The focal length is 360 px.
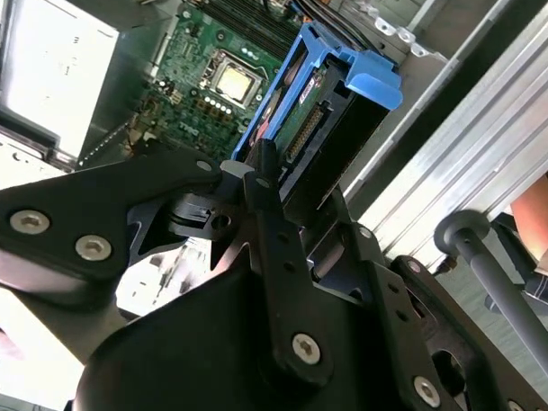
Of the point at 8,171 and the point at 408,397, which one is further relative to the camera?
the point at 8,171

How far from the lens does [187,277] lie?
1.994 ft

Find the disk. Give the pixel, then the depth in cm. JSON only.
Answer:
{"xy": [334, 102], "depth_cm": 12.4}

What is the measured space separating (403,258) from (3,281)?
0.110 meters

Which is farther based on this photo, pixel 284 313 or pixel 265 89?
pixel 265 89

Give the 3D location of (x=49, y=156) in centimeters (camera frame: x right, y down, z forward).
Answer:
(-20.9, -4.6, 32.6)

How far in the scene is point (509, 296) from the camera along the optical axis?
18.34 inches

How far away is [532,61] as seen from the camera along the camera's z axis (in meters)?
0.423

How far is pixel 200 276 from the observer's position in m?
0.607

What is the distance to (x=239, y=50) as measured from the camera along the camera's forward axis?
409mm

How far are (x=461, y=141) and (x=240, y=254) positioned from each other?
0.472m

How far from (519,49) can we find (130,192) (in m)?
0.497

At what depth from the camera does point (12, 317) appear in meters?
0.064

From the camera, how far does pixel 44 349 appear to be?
0.063 m

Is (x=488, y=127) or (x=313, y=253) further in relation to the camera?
(x=488, y=127)

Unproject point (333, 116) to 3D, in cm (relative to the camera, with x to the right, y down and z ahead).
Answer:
(2.1, -3.1, 12.5)

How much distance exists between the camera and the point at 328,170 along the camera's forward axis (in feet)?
0.441

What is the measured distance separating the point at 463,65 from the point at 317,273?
0.737ft
